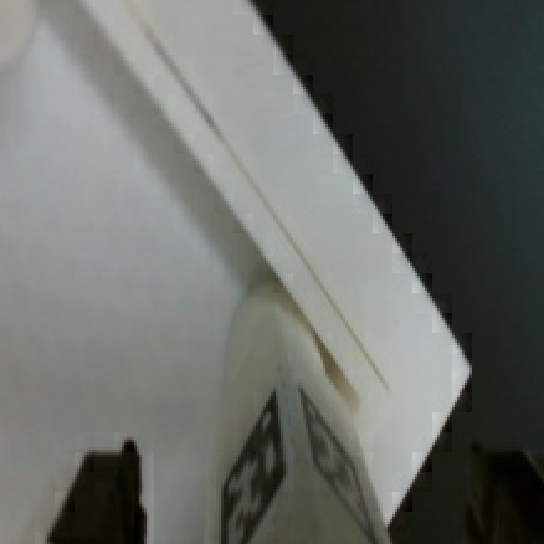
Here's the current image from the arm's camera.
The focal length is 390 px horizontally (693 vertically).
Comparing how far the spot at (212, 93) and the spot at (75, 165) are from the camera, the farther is the spot at (75, 165).
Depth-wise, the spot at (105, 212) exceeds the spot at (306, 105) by 2.5 centimeters.
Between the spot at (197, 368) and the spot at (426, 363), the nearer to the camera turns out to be the spot at (426, 363).
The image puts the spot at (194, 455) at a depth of 15.1 centimeters.
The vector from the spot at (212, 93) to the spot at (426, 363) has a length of 8.1 centimeters.
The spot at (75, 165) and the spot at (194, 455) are 7.2 centimeters apart.
